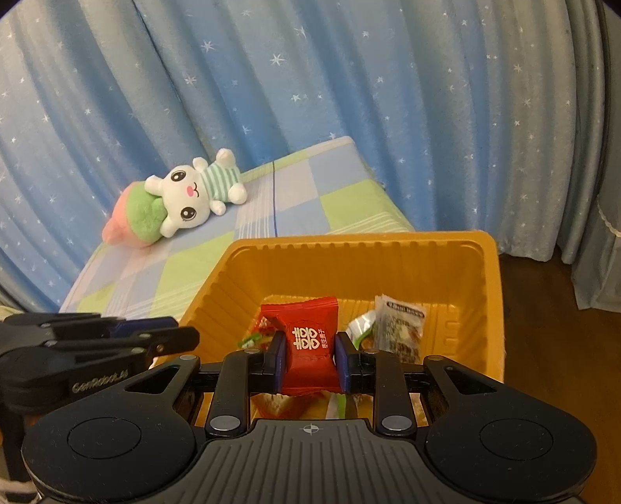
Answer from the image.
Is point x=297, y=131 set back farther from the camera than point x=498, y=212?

no

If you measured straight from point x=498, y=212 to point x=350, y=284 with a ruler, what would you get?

0.985 m

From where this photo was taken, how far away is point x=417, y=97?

0.668 m

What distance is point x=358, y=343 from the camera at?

0.226 m

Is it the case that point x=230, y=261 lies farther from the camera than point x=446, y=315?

yes

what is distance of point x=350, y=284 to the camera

0.287 m

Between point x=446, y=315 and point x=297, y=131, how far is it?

0.564 m

